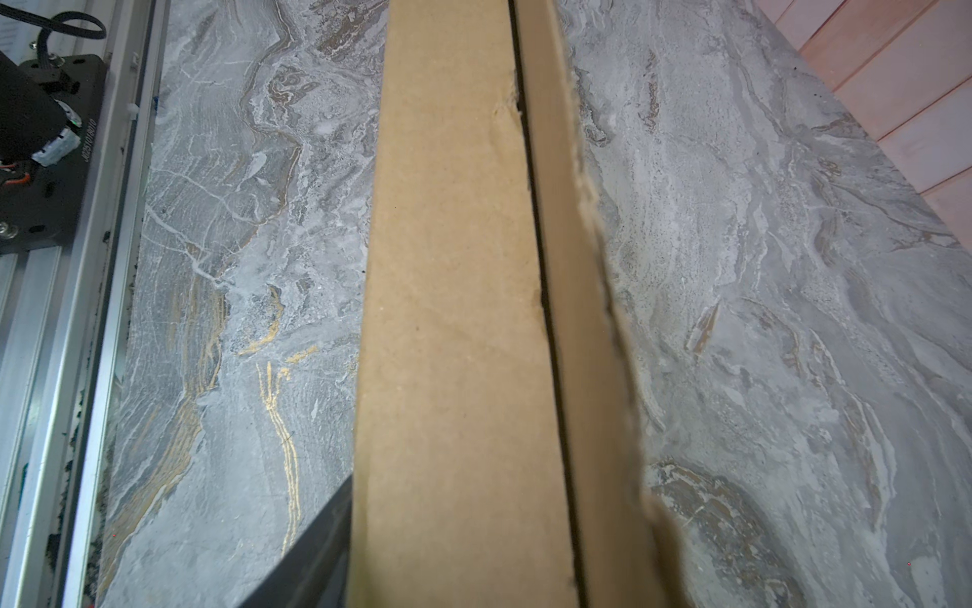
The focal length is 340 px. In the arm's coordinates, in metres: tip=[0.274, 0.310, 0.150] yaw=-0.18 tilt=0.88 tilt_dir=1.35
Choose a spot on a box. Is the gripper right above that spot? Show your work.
Box: at (453, 315)
Spot straight below the gripper: (447, 472)
Offset right in the picture ≈ -0.003 m
Offset up in the picture ≈ 0.037 m
Picture right, in the arm's axes = (cos(yaw), sin(yaw)) = (cos(-0.18), sin(-0.18)) = (0.984, -0.179)
Picture up, in the arm's axes = (-sin(yaw), cos(yaw)) = (0.179, 0.984)
Move = offset right × picture right + offset up × picture up = -0.003 × (0.984, -0.179) + 0.037 × (0.179, 0.984) = (0.004, 0.037) m
New position = tip + move = (0.274, 0.310) + (0.004, 0.037) = (0.278, 0.347) m
Distance to move = √(0.004² + 0.037²) = 0.037 m
Lined up (within 0.02 m)? 0.037 ≥ 0.02, so no
